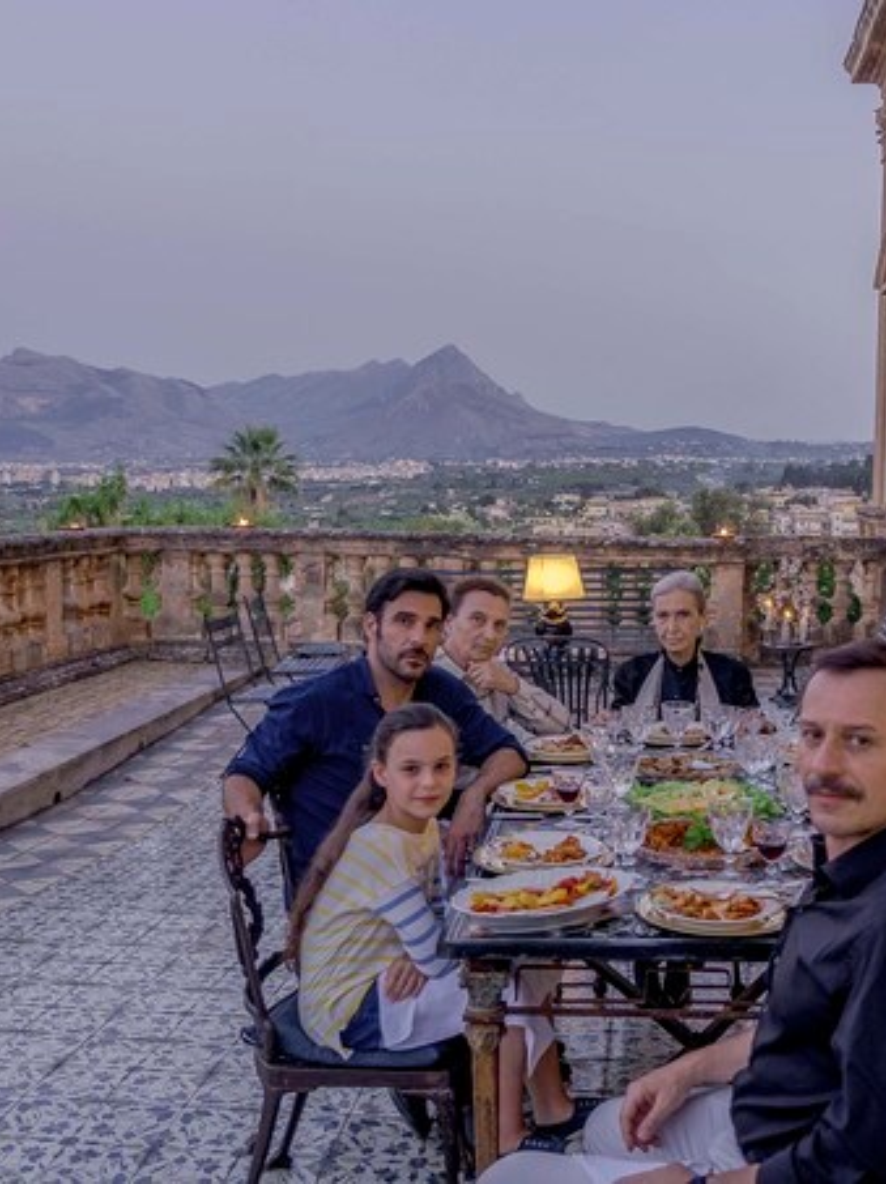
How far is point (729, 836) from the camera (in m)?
3.303
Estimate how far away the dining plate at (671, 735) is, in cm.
478.9
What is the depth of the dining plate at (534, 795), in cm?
403.5
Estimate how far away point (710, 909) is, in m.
2.914
